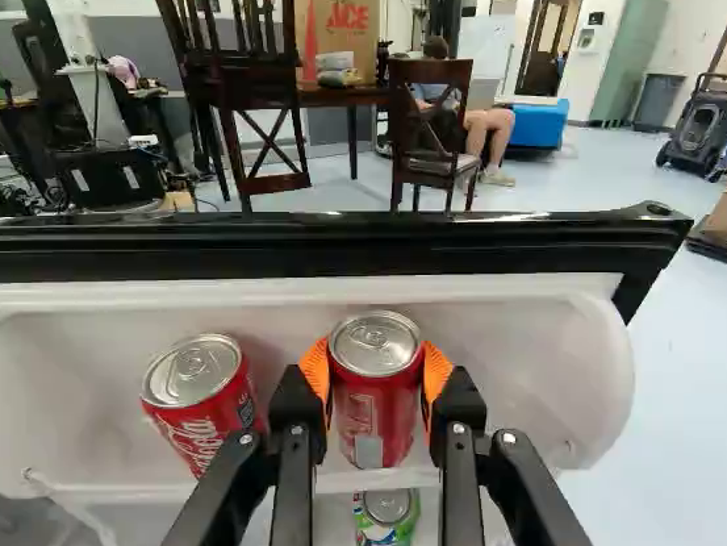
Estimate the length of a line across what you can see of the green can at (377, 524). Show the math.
True size ≈ 5.3 cm
Opposite edges: (356, 524), (414, 524)
Size in the image = 414 - 356 = 58 px
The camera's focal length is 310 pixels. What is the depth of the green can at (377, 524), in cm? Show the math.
Depth = focal length × true size / size in the image = 310 × 5.3 / 58 = 28.3 cm
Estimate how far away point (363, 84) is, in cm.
202.6
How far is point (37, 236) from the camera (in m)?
0.158
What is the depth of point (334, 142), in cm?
356.2
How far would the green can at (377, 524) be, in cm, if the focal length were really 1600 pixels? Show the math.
Depth = focal length × true size / size in the image = 1600 × 5.3 / 58 = 146.2 cm
